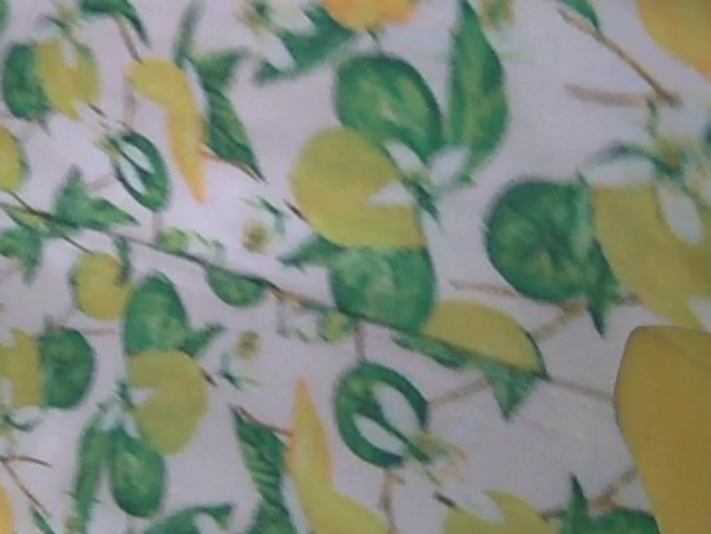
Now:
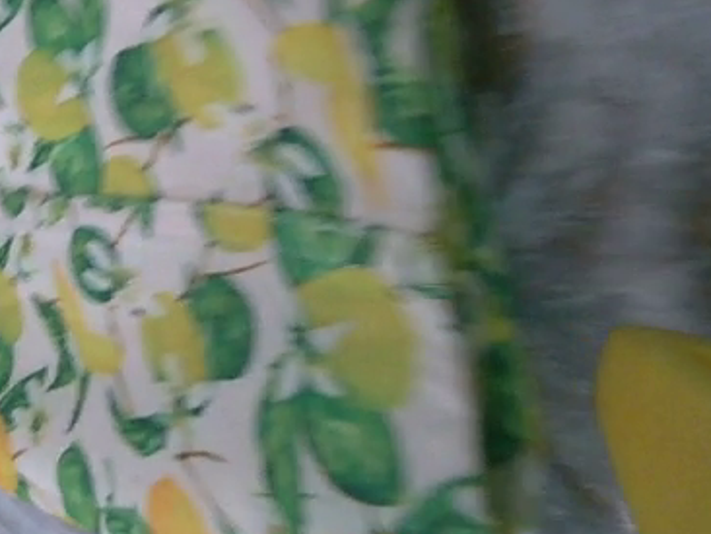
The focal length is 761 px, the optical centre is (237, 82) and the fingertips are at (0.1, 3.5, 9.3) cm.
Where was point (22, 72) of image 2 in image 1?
[311, 147]
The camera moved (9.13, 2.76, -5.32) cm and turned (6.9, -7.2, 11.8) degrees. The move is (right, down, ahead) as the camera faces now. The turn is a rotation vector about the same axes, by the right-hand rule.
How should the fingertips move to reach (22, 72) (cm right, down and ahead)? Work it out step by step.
Same point in image 1: (311, 147)
Lens distortion: small
Without the rotation = (311, 147) rotated by (-6.9, 7.2, -11.8) degrees = (433, 215)
Parallax in x = 433 - 22 = 411 px
Pixels from centre = 433 - 237 = 196 px
Depth = (focal length · move right - pixels from centre · move ahead) / parallax = (761 · 9.13 - 196 · (-5.32)) / 411 = (6947.93 - (-1042.72)) / 411 = 7990.65 / 411 = 19.4 cm
Right of the camera = (x - centre x) · depth / focal length = (22 - 237) · 19.4 / 761 = -5.5 cm
Down from the camera = (y - centre y) · depth / focal length = (72 - 82) · 19.4 / 761 = -0.3 cm
Offset = (right, down, depth) - fingertips = (-5.5, -0.3, 19.4) - (0.1, 3.5, 9.3) = (-5.6, -3.8, 10.1) cm
Is that point where the fingertips would close? no
